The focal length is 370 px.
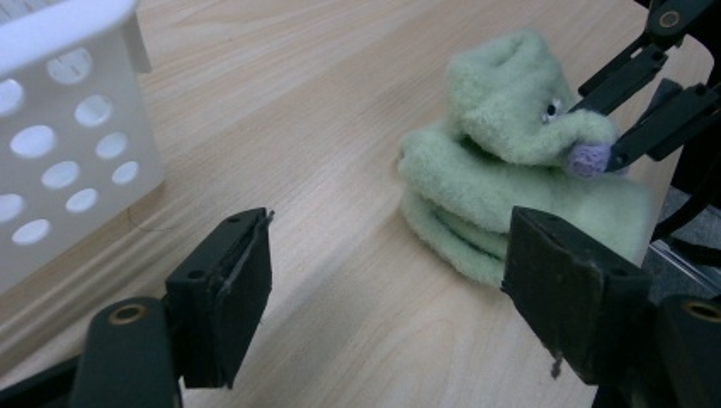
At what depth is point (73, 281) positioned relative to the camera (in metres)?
0.122

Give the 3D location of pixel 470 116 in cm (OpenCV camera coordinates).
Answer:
(3.8, -3.0, 12.6)

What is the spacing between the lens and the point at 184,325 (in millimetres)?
65

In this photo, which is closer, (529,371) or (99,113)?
(99,113)

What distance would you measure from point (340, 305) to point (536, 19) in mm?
274

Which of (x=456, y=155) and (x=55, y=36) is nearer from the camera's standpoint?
(x=55, y=36)

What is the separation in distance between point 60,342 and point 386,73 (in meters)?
0.188

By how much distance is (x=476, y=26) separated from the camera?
0.261m

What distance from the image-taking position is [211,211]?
0.146 metres

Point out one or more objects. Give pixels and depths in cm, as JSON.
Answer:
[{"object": "fuzzy light-green knitted cloth", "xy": [510, 170], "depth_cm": 13.5}]

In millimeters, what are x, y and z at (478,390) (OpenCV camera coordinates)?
(44, 69, 137)

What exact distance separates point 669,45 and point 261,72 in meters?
0.168

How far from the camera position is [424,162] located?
0.135 meters

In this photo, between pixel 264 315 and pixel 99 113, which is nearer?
pixel 99 113

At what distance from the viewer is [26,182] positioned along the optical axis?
0.094m

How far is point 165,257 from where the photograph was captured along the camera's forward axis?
13.3 centimetres

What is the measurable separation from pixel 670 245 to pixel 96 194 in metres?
1.403

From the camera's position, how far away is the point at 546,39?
274 mm
